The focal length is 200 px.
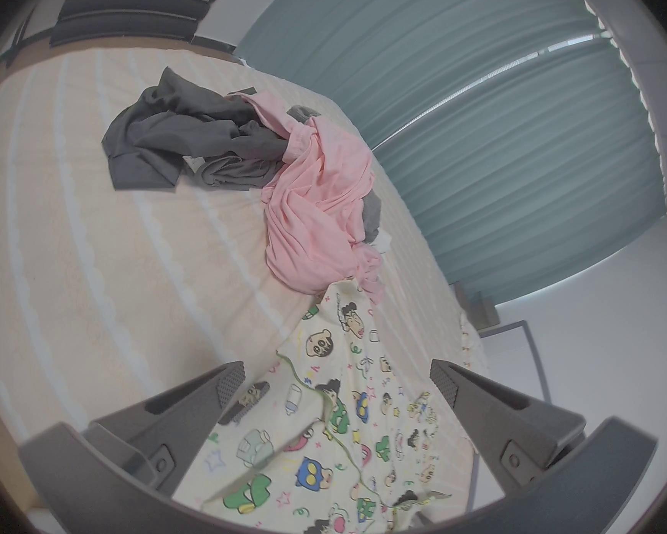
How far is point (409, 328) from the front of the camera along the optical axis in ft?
1.722

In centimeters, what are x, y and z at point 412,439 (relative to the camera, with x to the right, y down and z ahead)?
(17.1, 37.5, 32.9)

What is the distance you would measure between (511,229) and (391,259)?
1253 mm

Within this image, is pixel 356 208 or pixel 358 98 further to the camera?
pixel 358 98

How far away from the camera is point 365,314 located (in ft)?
1.135

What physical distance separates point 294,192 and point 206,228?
0.432 ft

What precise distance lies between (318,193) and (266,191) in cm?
8.6

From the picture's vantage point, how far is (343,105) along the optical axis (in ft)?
3.830

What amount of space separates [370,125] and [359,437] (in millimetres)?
1567

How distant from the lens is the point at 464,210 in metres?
1.216

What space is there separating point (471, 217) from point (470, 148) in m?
0.478

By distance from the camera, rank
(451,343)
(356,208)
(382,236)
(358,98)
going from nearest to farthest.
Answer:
(356,208)
(382,236)
(451,343)
(358,98)

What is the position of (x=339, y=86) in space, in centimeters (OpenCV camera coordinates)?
(3.7, -127.8, 110.7)

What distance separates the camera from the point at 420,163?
1.189m

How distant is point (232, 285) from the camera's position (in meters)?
0.219

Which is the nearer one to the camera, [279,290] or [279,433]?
[279,433]

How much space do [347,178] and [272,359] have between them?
287mm

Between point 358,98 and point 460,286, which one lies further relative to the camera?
point 460,286

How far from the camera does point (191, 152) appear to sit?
168 millimetres

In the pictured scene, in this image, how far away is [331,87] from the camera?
1123 mm

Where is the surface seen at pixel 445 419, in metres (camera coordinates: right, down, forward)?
(0.373, 0.514, 0.508)

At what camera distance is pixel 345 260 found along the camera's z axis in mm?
283

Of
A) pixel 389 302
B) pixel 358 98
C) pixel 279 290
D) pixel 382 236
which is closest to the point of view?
pixel 279 290
